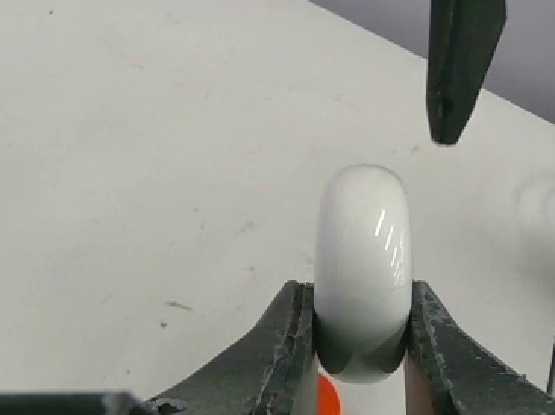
Q: Tell me the actual length of the white earbud @ (361, 270). Answer in a sentence.
A: In real life, the white earbud @ (361, 270) is about 4.6 cm long.
Q: How far into the scene is the red disc @ (331, 399), counting from the camera? Answer in a sentence.
A: As far as I can tell, the red disc @ (331, 399) is 32.3 cm from the camera.
Q: Would the white earbud @ (361, 270) make it through a 3 cm-wide passage?
A: yes
Q: I'd like to know the distance between the white earbud @ (361, 270) and the red disc @ (331, 399). Answer in a sentence.
A: The straight-line distance between the white earbud @ (361, 270) and the red disc @ (331, 399) is 22.6 cm.
Q: Could you estimate how far the white earbud @ (361, 270) is from the camera? Answer in a sentence.
A: The camera sees the white earbud @ (361, 270) at a depth of 11.5 cm.
